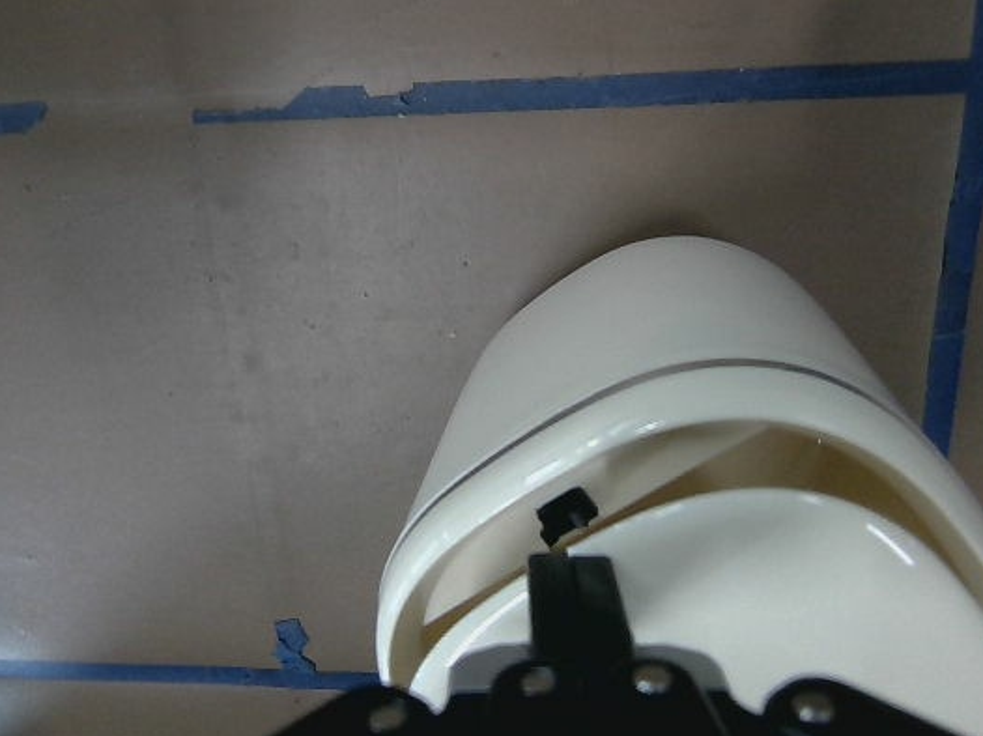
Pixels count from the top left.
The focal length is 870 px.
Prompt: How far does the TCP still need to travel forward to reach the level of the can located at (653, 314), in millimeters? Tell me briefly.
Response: The can located at (653, 314) is 55 mm ahead.

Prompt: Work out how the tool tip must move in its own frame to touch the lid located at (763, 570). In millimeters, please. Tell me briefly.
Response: Travel 38 mm right, 4 mm up and 9 mm forward.

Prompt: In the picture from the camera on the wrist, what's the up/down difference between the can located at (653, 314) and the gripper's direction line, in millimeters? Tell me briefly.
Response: That's 48 mm up, gripper frame.

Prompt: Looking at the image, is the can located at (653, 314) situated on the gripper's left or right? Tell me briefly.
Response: Right, no doubt.

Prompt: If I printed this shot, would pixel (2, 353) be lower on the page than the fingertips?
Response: No.

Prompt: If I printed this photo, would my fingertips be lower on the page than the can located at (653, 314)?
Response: Yes.

